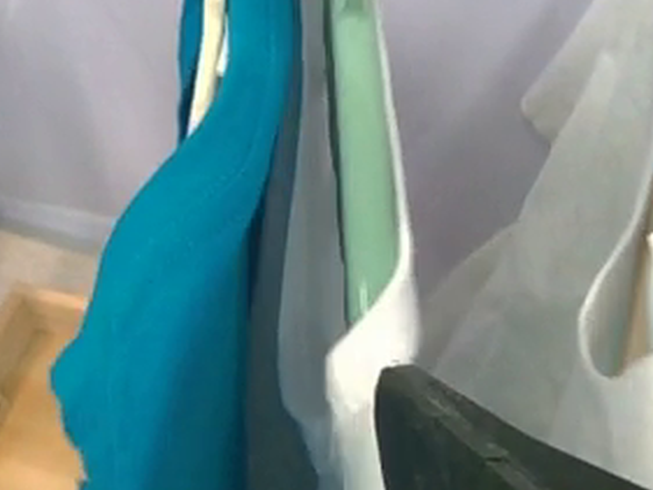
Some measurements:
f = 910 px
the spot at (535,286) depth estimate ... 20.8 inches
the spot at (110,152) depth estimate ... 31.6 inches
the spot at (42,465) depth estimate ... 27.6 inches
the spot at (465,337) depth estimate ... 24.0 inches
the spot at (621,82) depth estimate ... 17.5 inches
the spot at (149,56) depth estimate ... 27.6 inches
